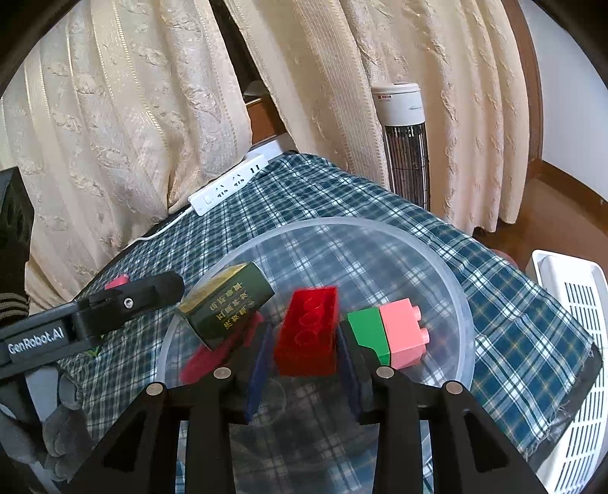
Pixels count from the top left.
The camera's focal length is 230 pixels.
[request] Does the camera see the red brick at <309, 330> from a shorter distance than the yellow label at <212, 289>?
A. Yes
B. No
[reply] A
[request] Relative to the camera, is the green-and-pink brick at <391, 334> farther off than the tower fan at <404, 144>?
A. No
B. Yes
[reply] A
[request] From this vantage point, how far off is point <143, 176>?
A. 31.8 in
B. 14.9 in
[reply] B
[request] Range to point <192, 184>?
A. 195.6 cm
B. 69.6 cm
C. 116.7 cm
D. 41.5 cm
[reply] D
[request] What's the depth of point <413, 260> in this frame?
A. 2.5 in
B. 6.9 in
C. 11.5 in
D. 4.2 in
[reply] B
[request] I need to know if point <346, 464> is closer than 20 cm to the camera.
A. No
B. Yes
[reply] B
